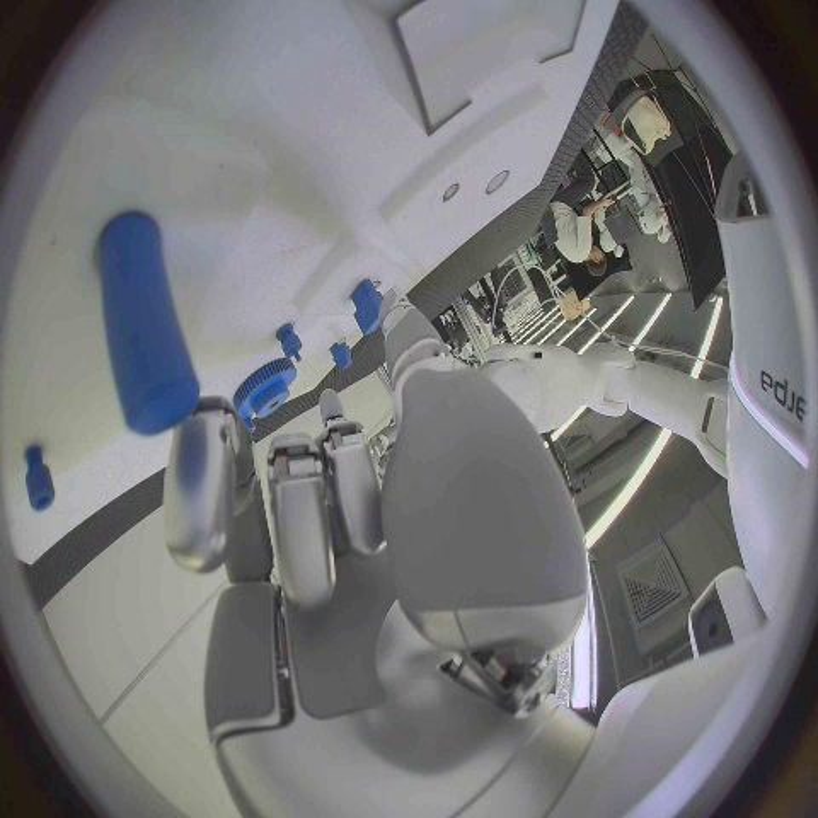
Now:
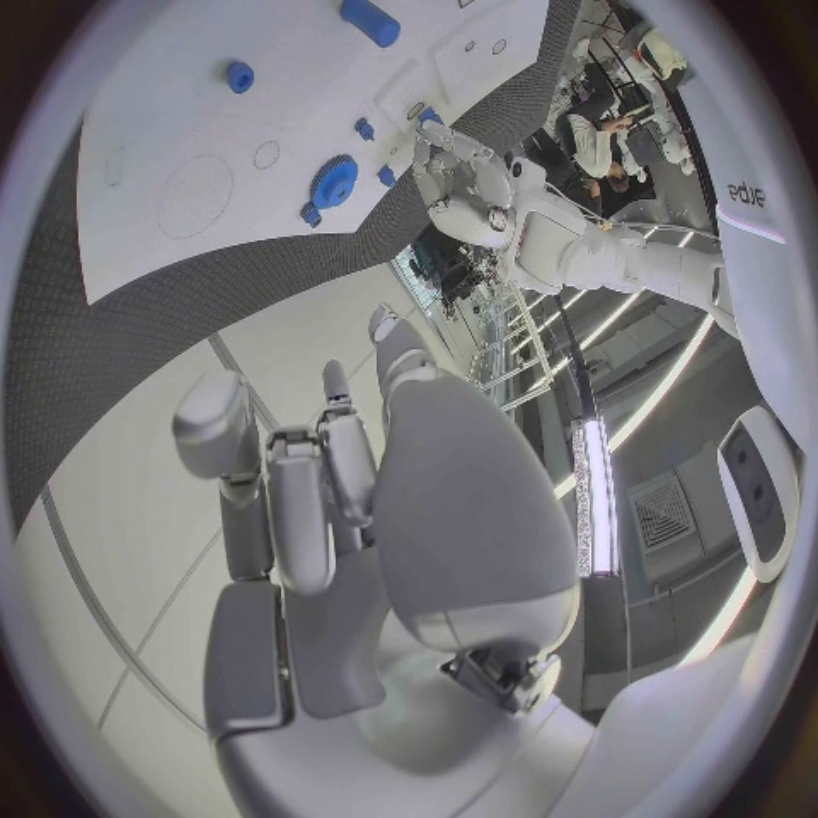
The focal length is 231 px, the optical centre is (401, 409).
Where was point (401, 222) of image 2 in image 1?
[373, 355]
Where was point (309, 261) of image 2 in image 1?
[261, 426]
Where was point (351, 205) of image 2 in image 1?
[302, 379]
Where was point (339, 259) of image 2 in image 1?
[302, 405]
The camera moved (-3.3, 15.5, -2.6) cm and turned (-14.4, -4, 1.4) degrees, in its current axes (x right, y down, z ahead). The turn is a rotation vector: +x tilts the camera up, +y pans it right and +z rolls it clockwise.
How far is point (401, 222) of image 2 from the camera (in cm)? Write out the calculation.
Same point in image 1: (373, 355)
Lens distortion: too large to triangulate
Depth ≈ 51.2 cm
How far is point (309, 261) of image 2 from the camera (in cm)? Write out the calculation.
Same point in image 1: (261, 426)
Lens distortion: too large to triangulate
Depth ≈ 36.2 cm
